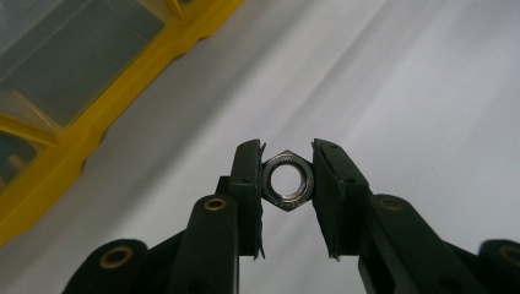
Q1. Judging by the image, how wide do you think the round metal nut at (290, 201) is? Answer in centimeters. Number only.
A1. 1.9

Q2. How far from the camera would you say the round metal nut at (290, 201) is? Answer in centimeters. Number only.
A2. 9.7

